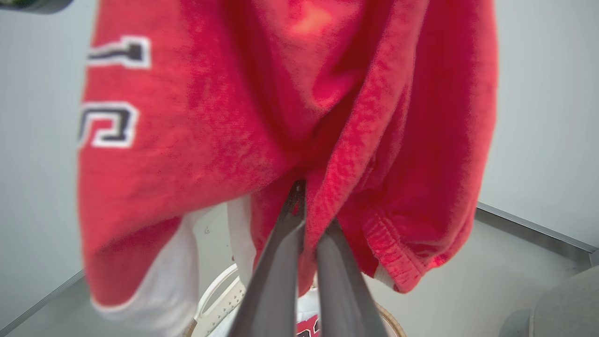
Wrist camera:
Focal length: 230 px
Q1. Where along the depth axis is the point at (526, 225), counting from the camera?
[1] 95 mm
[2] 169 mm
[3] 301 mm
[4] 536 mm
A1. 4

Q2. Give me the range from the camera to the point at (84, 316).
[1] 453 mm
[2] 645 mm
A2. 1

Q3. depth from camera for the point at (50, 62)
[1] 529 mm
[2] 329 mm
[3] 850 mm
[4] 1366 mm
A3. 2

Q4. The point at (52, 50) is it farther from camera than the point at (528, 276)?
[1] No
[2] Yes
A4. 1

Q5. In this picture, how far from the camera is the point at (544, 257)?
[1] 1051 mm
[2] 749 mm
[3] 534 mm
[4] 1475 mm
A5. 3

